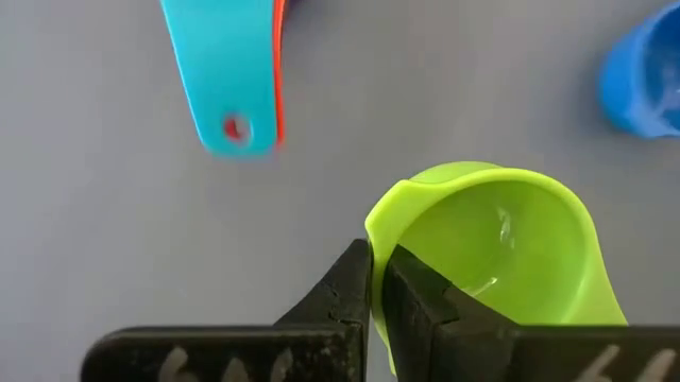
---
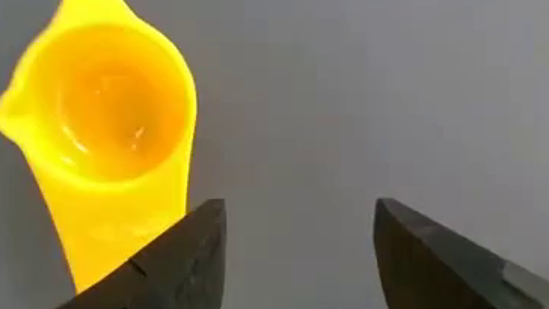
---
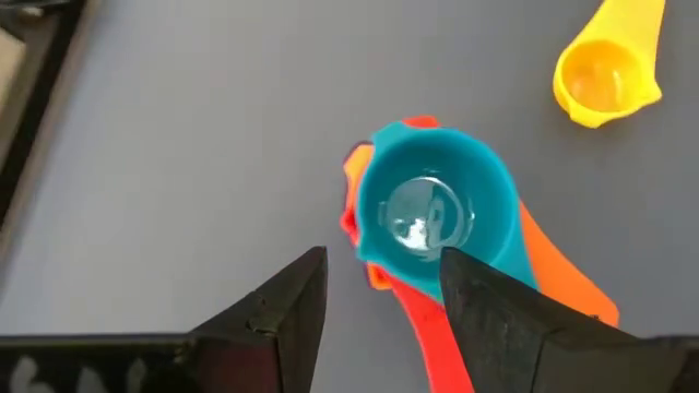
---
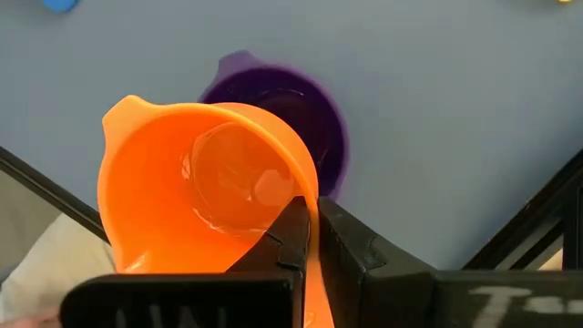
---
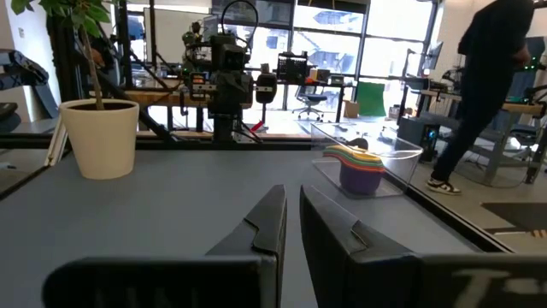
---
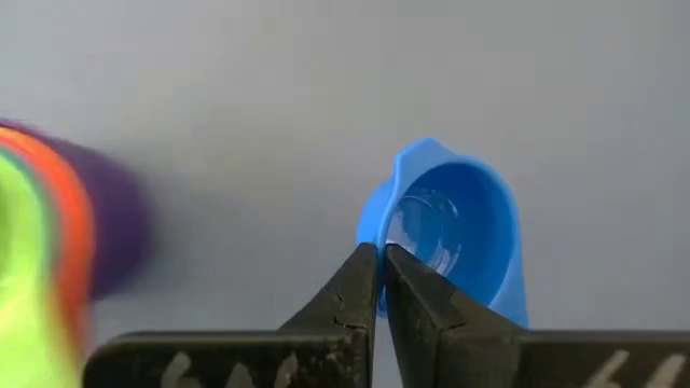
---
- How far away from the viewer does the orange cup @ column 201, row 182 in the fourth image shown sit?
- The orange cup @ column 201, row 182 in the fourth image shown sits about 0.14 m away.
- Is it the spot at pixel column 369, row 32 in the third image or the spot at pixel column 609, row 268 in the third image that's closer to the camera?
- The spot at pixel column 609, row 268 in the third image, by the look of it.
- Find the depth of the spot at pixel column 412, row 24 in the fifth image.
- 4.85 m from the camera.
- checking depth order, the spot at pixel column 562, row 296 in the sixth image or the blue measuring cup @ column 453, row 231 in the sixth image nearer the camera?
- The blue measuring cup @ column 453, row 231 in the sixth image sits closer.
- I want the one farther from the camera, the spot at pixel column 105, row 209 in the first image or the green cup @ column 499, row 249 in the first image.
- Probably the spot at pixel column 105, row 209 in the first image.
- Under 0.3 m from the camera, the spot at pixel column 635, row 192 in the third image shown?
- yes
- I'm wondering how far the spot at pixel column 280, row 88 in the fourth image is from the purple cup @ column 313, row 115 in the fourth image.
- My estimate is 0.03 m.
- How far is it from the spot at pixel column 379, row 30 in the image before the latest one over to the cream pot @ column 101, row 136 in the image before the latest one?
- I'd say 5.30 m.
